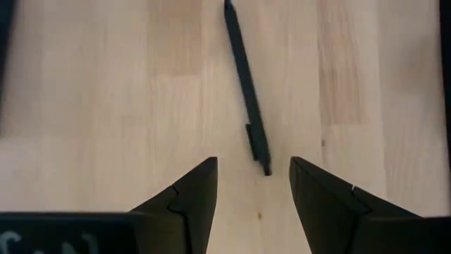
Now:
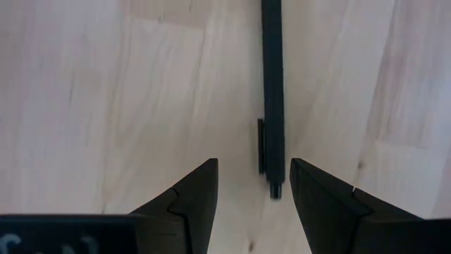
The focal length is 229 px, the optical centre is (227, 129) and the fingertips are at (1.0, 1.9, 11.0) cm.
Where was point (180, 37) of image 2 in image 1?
[186, 83]
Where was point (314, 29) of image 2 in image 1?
[270, 60]
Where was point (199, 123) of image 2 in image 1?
[207, 134]
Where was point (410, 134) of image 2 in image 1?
[352, 116]
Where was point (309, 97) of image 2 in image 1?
[276, 103]
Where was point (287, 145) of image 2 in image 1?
[268, 137]
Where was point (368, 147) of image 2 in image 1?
[325, 130]
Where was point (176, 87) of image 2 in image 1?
[189, 115]
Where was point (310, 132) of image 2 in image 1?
[282, 126]
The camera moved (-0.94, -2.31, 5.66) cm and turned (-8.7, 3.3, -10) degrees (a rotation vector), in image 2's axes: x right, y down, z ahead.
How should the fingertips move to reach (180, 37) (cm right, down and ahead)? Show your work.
Match in image 1: (186, 83)
Lens distortion: small
With the camera's turn undone = (186, 83) rotated by (8.7, -3.3, 10) degrees = (182, 37)
Disparity in x = 182 - 180 = 2 px, too small to triangulate
Depth ~ 11.7 cm
Right of the camera = (x - centre x) * depth / focal length = (180 - 227) * 11.7 / 229 = -2.4 cm
Down from the camera = (y - centre y) * depth / focal length = (37 - 129) * 11.7 / 229 = -4.7 cm
From the fingertips = (right, down, depth) - fingertips = (-2.4, -4.7, 11.7) - (1.0, 1.9, 11.0) = (-3.4, -6.6, 0.7) cm
Is that point where the fingertips would close? no
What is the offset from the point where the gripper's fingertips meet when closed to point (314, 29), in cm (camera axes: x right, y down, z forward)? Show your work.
Match in image 1: (270, 60)
Lens distortion: small
With the camera's turn undone = (270, 60) rotated by (8.7, -3.3, 10) degrees = (273, 29)
Disparity in x = 273 - 314 = -41 px
Pixels from centre = 273 - 227 = 46 px
Depth = (focal length * move right - pixels from centre * move ahead) / disparity = (229 * (-0.94) - 46 * 5.66) / (-41) = (-215.26 - 260.36) / (-41) = -475.62 / (-41) = 11.6 cm
Right of the camera = (x - centre x) * depth / focal length = (314 - 227) * 11.6 / 229 = 4.4 cm
Down from the camera = (y - centre y) * depth / focal length = (29 - 129) * 11.6 / 229 = -5.1 cm
From the fingertips = (right, down, depth) - fingertips = (4.4, -5.1, 11.6) - (1.0, 1.9, 11.0) = (3.4, -7.0, 0.6) cm
Is that point where the fingertips would close? no
